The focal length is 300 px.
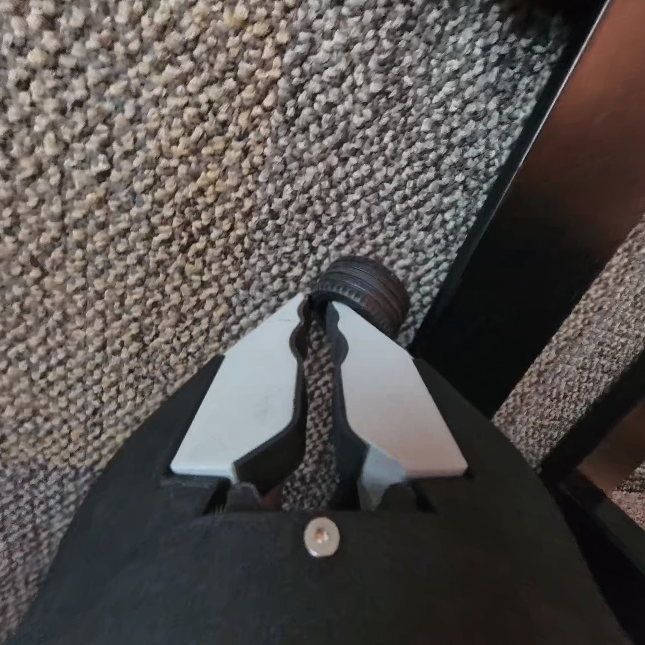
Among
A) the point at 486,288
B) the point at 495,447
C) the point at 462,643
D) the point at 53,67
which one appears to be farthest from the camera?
the point at 486,288

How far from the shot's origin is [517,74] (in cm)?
13.3

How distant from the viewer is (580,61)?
0.109 metres

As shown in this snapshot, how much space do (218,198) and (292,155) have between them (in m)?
0.036

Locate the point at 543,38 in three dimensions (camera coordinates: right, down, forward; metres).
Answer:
(0.091, -0.117, 0.128)

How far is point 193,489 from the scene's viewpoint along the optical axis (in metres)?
0.059

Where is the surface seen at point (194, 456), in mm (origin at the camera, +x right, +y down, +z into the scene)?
(-28, 29, 65)

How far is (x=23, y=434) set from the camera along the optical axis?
16.4 centimetres

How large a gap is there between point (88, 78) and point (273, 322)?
0.105m

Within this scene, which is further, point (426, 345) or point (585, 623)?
point (426, 345)

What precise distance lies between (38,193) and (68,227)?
0.014 metres

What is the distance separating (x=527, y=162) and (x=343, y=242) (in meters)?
0.080

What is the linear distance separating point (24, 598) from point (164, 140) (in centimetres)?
35.1

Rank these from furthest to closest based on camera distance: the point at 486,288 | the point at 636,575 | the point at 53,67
the point at 636,575 → the point at 486,288 → the point at 53,67

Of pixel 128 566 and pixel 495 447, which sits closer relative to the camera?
pixel 128 566

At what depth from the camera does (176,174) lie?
12.4 cm

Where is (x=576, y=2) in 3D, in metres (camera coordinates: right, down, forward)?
(0.101, -0.126, 0.124)

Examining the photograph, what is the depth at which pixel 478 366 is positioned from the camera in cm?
17.0

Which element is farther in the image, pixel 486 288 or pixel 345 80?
pixel 486 288

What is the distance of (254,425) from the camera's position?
72 mm

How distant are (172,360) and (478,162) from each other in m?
0.183

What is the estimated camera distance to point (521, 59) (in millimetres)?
130

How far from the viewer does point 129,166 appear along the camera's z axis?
0.119m
